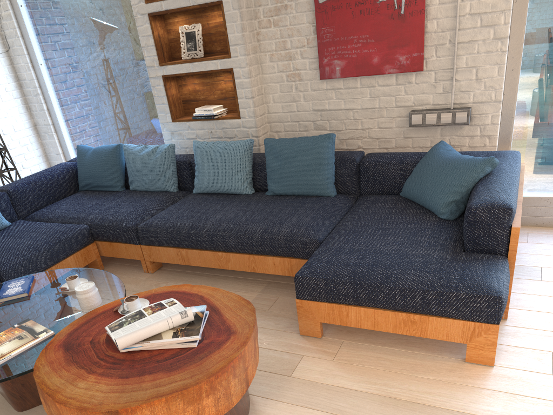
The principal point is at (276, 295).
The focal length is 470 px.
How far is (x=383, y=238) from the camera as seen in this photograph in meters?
2.61

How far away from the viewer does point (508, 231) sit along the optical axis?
2.29 meters

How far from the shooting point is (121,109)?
15.0 feet

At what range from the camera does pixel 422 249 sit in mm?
2432

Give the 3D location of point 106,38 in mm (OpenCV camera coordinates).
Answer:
(-1534, -2314, 4238)

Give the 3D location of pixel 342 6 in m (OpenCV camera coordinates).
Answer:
(0.45, -1.96, 3.20)

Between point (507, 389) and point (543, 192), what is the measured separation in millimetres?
1940

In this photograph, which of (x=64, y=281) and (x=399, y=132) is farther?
(x=399, y=132)

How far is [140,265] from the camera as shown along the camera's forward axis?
375cm

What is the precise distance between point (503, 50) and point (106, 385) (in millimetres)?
3044

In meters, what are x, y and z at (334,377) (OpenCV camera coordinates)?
(0.28, 0.40, 2.30)

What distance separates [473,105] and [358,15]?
0.98m

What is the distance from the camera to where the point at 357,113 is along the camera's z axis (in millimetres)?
3543

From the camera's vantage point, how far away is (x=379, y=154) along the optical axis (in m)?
3.27

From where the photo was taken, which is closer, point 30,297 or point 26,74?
point 30,297

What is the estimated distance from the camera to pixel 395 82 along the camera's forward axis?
3325mm

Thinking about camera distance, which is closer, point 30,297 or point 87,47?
point 30,297

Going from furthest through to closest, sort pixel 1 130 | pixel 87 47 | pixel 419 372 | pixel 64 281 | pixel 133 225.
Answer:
pixel 1 130 > pixel 87 47 > pixel 133 225 > pixel 64 281 > pixel 419 372

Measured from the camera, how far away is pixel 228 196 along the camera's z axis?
11.7 ft

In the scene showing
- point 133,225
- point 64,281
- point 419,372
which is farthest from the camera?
point 133,225

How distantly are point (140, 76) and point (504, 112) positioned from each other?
3082 millimetres

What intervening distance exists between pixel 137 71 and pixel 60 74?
3.18ft

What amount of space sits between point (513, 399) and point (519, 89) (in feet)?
7.20
